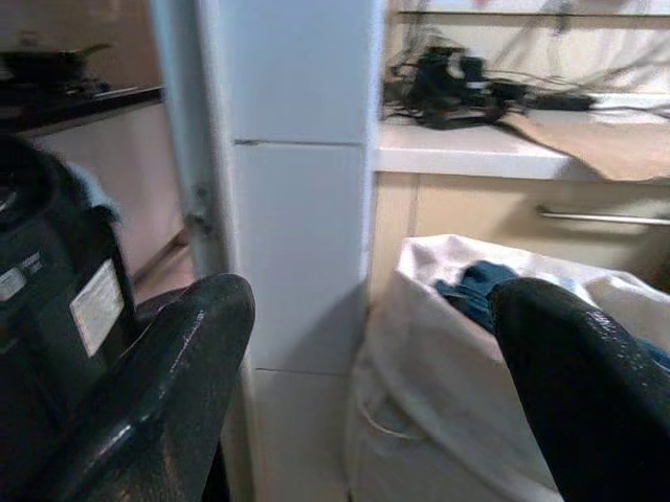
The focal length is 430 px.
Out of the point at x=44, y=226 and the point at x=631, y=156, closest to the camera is the point at x=44, y=226.
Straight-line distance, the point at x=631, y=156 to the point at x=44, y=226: sixty-eight centimetres.
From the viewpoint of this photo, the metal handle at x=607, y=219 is sixty-two centimetres away.
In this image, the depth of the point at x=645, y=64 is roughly ninety-four centimetres.
